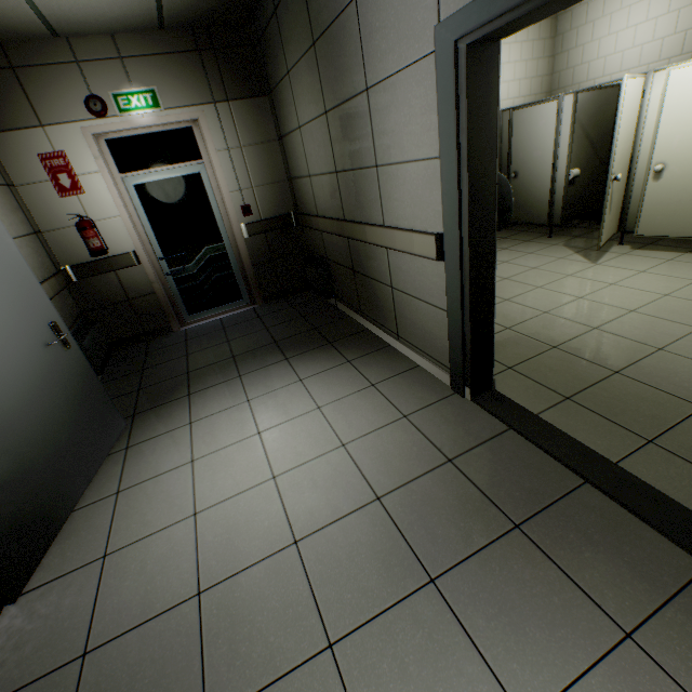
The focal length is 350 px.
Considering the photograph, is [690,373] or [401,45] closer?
[401,45]

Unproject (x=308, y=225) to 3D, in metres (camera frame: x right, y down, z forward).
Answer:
(-0.49, -1.58, 4.54)

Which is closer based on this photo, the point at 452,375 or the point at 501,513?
the point at 501,513

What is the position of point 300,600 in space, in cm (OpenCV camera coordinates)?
(-21, 116, 157)

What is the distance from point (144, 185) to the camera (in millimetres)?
4363

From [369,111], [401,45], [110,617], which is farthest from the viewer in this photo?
[369,111]

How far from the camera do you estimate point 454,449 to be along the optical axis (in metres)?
2.18

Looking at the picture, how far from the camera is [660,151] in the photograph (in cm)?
397

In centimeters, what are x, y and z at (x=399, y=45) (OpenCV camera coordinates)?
(31, -174, 200)

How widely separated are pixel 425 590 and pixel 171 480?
1786 mm

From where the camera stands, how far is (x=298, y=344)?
3898mm

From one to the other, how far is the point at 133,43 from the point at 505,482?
17.9 ft

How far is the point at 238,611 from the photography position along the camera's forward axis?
62.2 inches

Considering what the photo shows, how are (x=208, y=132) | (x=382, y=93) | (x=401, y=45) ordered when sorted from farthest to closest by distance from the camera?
(x=208, y=132)
(x=382, y=93)
(x=401, y=45)

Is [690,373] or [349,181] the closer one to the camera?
[690,373]

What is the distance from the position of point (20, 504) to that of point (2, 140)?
3.90 metres

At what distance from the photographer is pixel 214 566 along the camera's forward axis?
5.88 ft

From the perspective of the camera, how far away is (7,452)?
192 centimetres

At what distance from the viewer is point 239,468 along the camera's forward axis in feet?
7.77

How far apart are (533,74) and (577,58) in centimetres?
62

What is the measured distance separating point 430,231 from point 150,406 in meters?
2.95

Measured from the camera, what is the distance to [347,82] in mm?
2627

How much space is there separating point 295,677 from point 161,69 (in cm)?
544
